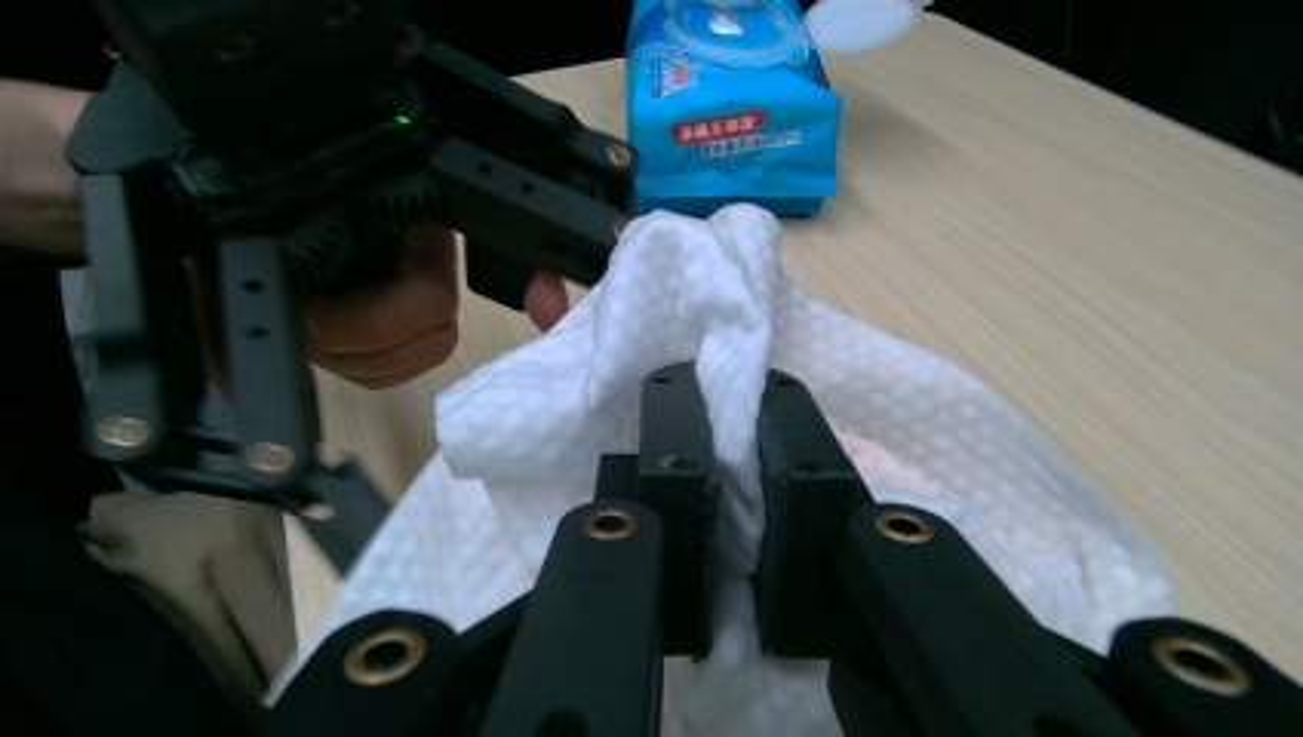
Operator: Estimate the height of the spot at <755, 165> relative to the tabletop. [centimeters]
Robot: Approximately 3.5 centimeters
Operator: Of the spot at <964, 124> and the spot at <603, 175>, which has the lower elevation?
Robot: The spot at <964, 124>
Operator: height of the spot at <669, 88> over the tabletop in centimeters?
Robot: Approximately 6.8 centimeters
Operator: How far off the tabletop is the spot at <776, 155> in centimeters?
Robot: Approximately 4.0 centimeters
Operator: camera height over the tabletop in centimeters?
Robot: Approximately 21.2 centimeters
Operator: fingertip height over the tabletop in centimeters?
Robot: Approximately 12.7 centimeters
